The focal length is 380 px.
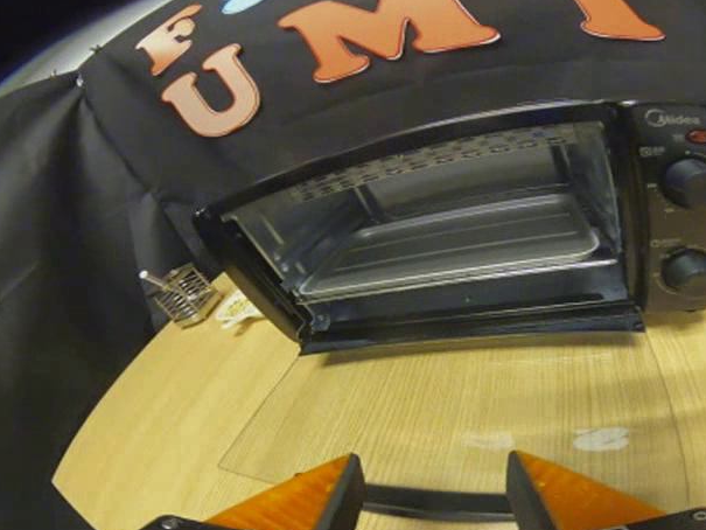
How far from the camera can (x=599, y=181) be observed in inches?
7.51

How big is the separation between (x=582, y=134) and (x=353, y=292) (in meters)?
0.197

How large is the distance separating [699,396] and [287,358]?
35.6 cm

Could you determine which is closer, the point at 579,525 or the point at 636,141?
the point at 579,525

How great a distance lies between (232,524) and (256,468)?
0.198 metres

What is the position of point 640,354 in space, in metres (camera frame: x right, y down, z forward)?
(0.181, 0.059, 0.187)

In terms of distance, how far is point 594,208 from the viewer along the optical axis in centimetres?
22.1

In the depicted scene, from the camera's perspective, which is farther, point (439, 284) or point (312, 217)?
point (312, 217)

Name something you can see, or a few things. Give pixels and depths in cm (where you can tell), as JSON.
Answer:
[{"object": "little wire rack", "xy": [181, 293]}, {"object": "pale scrap", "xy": [239, 308]}, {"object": "black toaster oven", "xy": [482, 221], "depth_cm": 31.7}, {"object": "dark handle bar", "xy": [435, 502]}]

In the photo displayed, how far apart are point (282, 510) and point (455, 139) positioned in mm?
208

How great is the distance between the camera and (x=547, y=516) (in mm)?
70

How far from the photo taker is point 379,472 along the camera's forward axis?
20.0 centimetres

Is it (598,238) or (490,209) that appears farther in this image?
(490,209)

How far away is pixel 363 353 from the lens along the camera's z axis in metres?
0.325

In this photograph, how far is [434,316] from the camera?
27.1cm

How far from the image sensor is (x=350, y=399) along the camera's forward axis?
0.276m

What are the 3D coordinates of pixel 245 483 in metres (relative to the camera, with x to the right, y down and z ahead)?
(-0.093, 0.183, 0.240)

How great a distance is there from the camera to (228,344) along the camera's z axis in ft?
1.551
